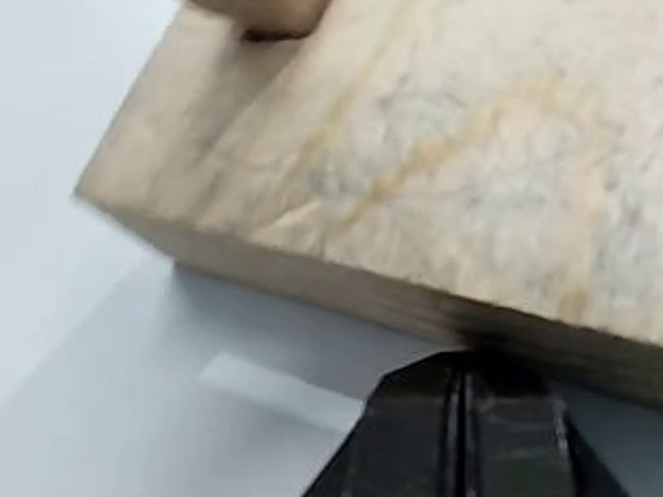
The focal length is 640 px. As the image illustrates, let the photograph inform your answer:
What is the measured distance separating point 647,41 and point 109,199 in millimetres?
84

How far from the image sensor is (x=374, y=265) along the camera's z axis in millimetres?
84

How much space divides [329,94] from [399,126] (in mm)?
15

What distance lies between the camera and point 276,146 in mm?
98

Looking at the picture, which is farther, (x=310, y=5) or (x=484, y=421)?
(x=310, y=5)

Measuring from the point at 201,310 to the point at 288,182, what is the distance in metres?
0.046

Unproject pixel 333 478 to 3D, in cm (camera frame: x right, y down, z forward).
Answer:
(0.0, 2.3, 6.4)

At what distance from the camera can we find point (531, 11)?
0.275ft

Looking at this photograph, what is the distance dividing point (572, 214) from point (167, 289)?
9.0 centimetres

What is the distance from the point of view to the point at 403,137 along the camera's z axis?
86mm

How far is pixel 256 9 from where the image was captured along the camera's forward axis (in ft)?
0.362

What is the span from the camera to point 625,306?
0.206 ft

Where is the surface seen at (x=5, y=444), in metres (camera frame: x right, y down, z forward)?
(-0.061, 0.038, 0.134)

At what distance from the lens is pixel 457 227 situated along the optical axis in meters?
0.077

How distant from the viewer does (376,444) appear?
0.067 m

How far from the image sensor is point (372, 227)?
0.086 meters

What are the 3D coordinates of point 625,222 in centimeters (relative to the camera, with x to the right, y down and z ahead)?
(3.1, -0.3, 6.6)

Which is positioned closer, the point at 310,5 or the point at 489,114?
the point at 489,114

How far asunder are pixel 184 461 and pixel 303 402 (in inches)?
0.91

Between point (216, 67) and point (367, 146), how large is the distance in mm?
38
